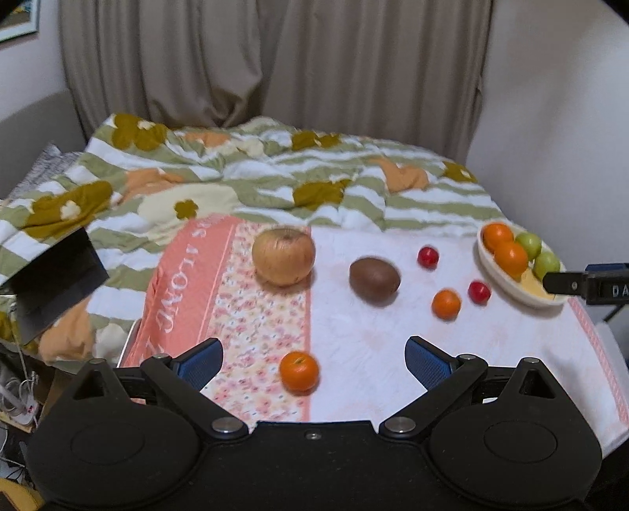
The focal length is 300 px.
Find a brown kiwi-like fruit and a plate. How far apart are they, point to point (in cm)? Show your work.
Brown kiwi-like fruit: pixel (374, 279), depth ~ 32.4 cm
Plate: pixel (507, 284), depth ~ 35.1 cm
Gap in the image plane ~ 20.6 cm
Depth gap = 35.1 - 32.4 = 2.7 cm
Straight-line distance = sqrt(gap in the image plane**2 + depth gap**2) = sqrt(20.6**2 + 2.7**2) = 20.8 cm
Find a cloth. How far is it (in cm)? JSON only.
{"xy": [206, 291], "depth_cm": 33.0}
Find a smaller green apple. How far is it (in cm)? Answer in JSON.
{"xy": [531, 243], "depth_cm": 39.7}
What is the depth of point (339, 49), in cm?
108.1
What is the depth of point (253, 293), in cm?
33.6
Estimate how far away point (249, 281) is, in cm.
34.9
